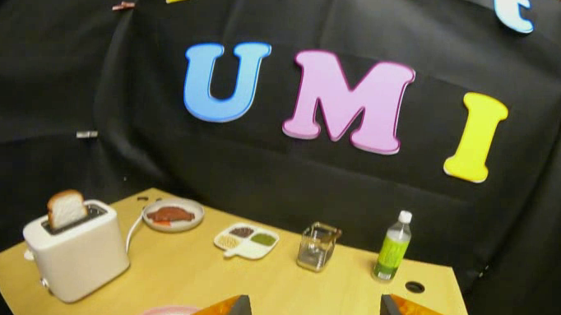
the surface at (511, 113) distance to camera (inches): 23
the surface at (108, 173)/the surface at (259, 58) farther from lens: surface at (108, 173)
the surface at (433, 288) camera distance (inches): 21
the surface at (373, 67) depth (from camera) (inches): 28
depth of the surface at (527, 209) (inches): 24
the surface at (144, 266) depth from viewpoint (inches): 21
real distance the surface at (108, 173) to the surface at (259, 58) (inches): 34
